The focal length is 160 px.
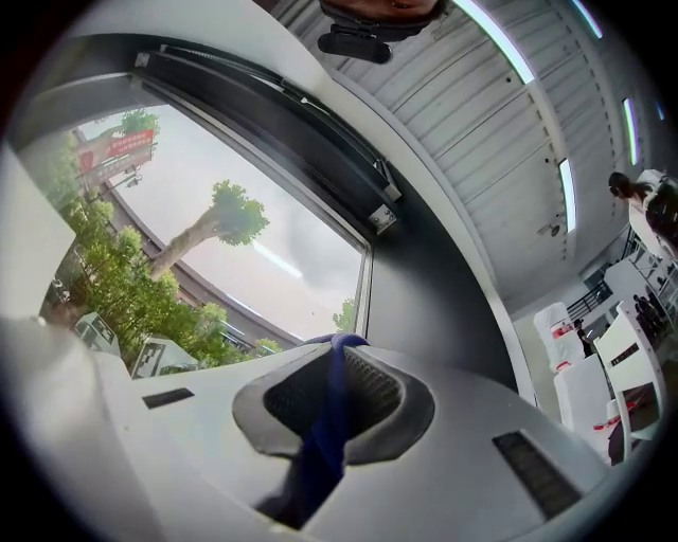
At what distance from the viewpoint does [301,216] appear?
9.64 inches

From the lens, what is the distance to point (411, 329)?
0.14 meters

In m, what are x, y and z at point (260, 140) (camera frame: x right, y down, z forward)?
(-0.133, -0.213, 0.204)

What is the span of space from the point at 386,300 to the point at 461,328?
0.305 ft

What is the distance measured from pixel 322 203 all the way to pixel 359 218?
0.239 feet

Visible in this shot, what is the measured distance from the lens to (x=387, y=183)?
289 millimetres

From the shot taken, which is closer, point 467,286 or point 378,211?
point 467,286

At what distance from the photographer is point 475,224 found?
5.802 ft

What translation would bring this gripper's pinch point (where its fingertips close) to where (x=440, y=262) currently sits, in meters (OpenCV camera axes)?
(0.115, -0.061, 0.051)

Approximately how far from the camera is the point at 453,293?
127mm

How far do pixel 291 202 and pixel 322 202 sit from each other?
53mm

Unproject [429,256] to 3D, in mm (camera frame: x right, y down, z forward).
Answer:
(104, -15, 173)

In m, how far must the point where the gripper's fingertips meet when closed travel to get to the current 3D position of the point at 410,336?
0.08

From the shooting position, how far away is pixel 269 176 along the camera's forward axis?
238 millimetres

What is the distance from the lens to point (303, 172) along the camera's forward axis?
238mm

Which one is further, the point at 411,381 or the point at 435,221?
the point at 435,221

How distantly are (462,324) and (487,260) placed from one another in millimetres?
2888

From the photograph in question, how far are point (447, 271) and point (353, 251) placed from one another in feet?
0.54

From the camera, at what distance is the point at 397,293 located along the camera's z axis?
0.18 m

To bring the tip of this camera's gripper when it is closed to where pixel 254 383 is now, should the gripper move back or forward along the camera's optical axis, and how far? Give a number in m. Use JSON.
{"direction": "back", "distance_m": 0.054}

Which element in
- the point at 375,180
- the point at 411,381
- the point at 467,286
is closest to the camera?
the point at 411,381

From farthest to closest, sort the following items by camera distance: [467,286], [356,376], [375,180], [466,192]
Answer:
1. [466,192]
2. [375,180]
3. [467,286]
4. [356,376]

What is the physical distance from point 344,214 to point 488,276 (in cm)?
309.0

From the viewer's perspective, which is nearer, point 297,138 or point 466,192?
point 297,138

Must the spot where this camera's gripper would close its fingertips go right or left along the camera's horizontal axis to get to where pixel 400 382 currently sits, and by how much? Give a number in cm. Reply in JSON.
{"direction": "right", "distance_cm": 3.3}

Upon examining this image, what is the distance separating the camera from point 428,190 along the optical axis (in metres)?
1.56

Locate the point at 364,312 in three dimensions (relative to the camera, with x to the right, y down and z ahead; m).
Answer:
(0.031, 0.056, 0.198)
